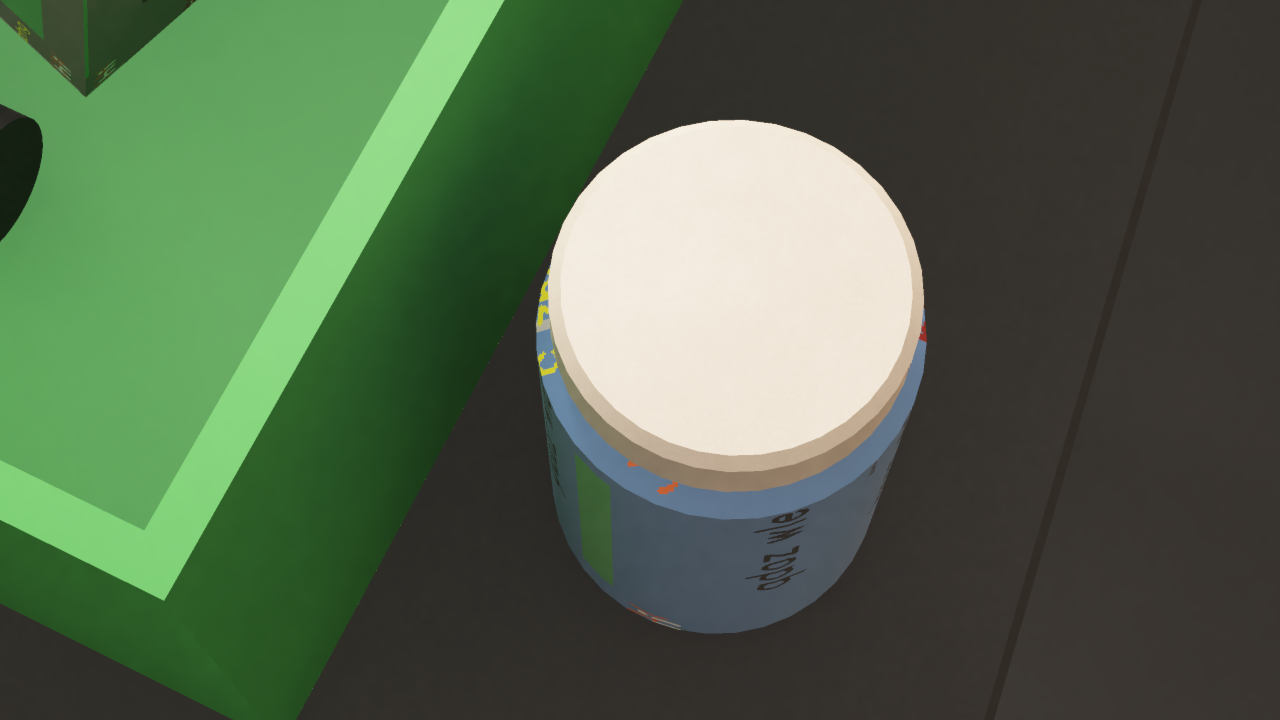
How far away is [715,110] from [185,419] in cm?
12.7

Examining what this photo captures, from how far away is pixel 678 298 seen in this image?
0.360m

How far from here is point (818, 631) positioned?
0.455m

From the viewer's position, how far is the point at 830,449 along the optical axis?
35.5cm

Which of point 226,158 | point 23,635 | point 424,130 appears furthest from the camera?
point 226,158

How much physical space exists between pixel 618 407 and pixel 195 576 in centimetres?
6.8

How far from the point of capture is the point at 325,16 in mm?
495

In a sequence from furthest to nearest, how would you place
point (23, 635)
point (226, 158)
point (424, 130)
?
point (226, 158)
point (23, 635)
point (424, 130)

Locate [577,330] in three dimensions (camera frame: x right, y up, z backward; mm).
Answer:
(-10, 5, -358)

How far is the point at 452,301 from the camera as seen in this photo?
0.420m

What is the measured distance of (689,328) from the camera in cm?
35.9

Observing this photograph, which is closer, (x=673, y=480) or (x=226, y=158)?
(x=673, y=480)

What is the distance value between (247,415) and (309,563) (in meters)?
0.068

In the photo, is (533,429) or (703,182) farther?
(533,429)

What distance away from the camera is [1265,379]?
1.213 metres

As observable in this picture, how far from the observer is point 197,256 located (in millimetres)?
477

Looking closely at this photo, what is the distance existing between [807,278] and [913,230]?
126 millimetres

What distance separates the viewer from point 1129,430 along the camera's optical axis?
1203 millimetres

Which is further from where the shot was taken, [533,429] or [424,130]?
[533,429]

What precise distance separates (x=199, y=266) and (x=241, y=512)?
13.5 cm

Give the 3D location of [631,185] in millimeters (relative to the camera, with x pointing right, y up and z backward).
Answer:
(-1, 27, -366)

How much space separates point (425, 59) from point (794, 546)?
0.103 meters

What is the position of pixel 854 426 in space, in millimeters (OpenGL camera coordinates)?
(33, -10, -355)
